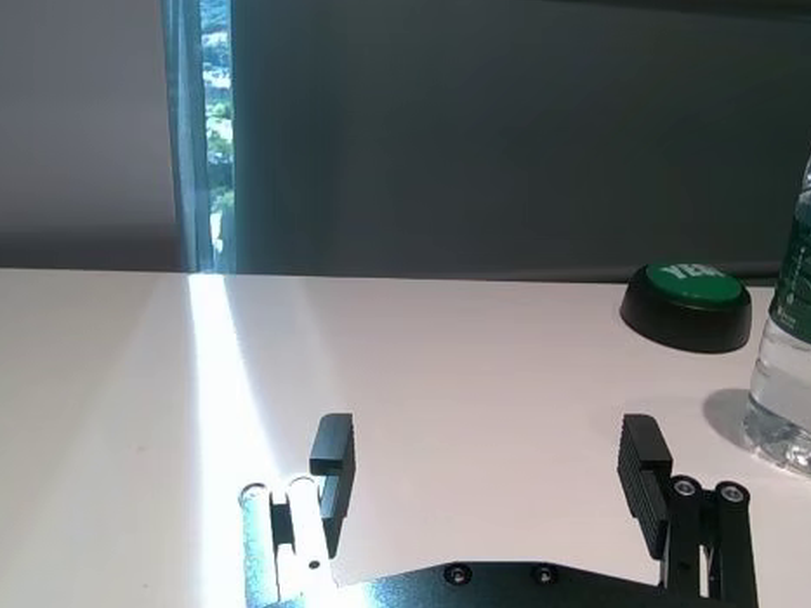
How wide should I open the fingers to get around the green push button in centimetres? -> Approx. 8.4 cm.
